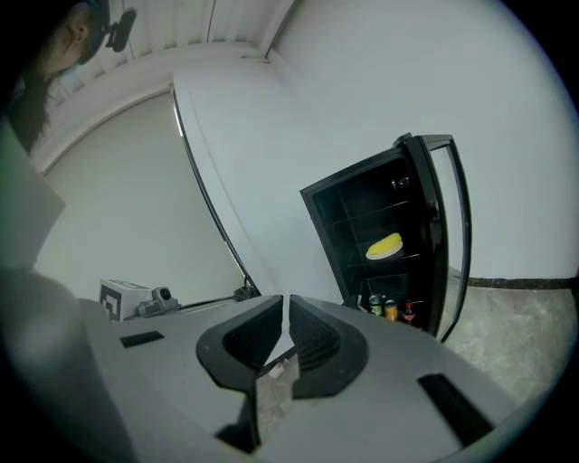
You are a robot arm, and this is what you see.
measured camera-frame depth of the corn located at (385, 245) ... 51 centimeters
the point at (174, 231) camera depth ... 76 centimeters
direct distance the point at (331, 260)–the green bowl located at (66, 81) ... not in frame
